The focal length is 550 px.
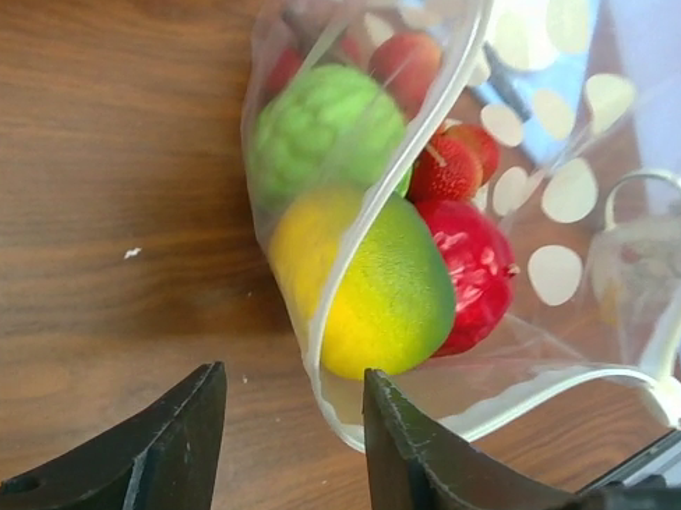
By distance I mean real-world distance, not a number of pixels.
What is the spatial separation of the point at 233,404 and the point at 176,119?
6.12 inches

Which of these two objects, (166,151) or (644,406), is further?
(644,406)

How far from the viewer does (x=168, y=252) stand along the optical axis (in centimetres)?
27.5

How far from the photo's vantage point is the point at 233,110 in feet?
1.043

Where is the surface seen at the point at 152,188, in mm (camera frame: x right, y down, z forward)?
(-96, -34, 277)

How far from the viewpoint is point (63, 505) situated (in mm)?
54

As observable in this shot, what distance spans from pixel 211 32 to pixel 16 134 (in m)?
0.128

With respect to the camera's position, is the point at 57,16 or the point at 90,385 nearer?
the point at 90,385

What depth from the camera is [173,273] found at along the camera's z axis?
27.5 cm

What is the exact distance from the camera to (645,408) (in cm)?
58.1

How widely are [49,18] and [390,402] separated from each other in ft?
0.837

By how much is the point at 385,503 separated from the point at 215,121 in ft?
0.830

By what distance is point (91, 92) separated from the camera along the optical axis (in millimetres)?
267

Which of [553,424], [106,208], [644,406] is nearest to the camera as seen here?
[106,208]

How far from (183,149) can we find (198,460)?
21.1cm

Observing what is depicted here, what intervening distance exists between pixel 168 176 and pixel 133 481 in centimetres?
23.0

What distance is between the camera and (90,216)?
0.254 metres

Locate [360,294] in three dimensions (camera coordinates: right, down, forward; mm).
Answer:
(7, 13, 181)

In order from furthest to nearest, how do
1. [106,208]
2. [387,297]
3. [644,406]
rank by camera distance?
[644,406] > [106,208] > [387,297]

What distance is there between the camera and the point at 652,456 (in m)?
0.568

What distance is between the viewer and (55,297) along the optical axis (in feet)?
0.778

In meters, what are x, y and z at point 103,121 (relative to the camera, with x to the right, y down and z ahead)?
(-0.117, -0.066, 0.267)

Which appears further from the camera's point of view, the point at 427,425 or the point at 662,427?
the point at 662,427
